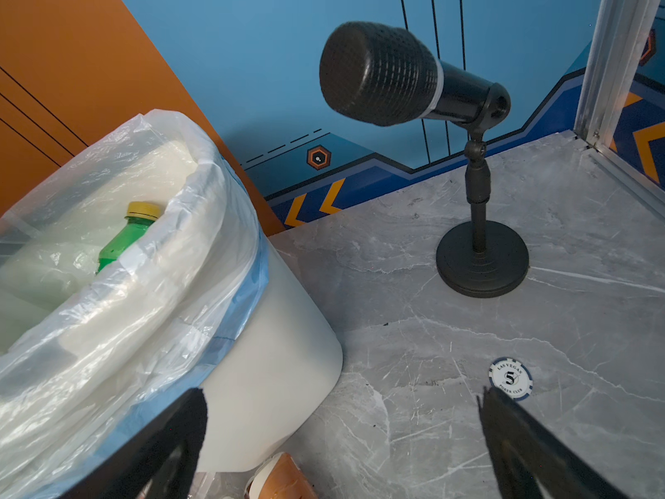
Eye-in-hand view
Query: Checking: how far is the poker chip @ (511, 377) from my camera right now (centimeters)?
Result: 29.3
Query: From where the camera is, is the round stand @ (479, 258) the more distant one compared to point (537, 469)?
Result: Yes.
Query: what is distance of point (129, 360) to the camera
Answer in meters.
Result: 0.154
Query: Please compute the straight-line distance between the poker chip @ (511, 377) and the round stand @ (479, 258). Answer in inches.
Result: 5.3
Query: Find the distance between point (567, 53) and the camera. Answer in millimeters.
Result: 395
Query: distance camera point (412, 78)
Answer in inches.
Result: 5.4
